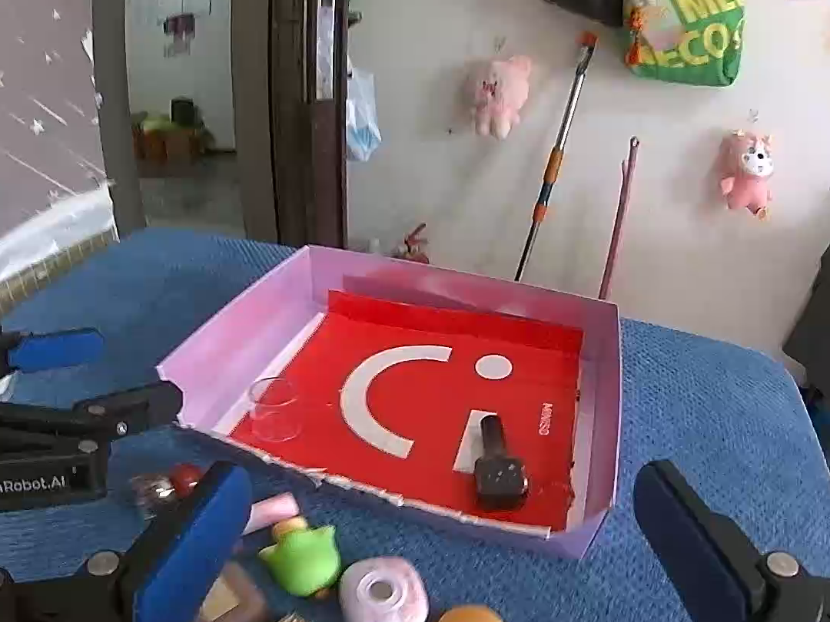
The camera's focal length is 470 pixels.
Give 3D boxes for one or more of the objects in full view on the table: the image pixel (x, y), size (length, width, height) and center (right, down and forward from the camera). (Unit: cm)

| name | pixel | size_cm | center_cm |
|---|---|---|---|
| green toy figure | [305, 561] | [4.3, 4.2, 3.5] | [-6.5, 14.4, 24.2] |

